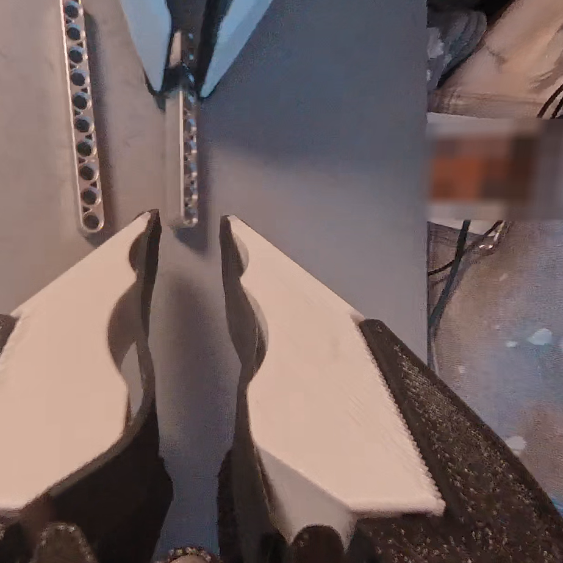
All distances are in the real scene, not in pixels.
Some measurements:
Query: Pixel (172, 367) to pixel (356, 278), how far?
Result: ~0.087 meters
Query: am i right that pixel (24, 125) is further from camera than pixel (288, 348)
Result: yes
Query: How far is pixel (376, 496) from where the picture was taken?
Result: ~0.068 meters
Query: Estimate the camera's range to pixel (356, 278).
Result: ~0.211 meters
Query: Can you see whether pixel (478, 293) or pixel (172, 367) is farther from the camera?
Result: pixel (478, 293)
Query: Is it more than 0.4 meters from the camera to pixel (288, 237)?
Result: no
